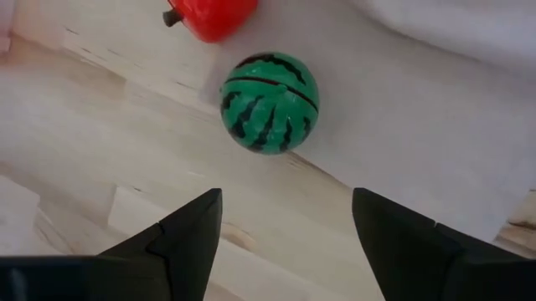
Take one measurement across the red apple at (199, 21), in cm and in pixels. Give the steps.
Actual size ≈ 5.2 cm
Edges: (164, 21), (244, 21)
Size in the image = 244 − 164 = 80 px
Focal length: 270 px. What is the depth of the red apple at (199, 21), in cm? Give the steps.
Depth = focal length × actual size ÷ size in the image = 270 × 5.2 ÷ 80 = 17.6 cm
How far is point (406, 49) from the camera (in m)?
0.176
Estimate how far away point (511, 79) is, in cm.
16.4
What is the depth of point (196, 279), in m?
0.075
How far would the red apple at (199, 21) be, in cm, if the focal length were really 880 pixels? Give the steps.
Depth = focal length × actual size ÷ size in the image = 880 × 5.2 ÷ 80 = 57.2 cm
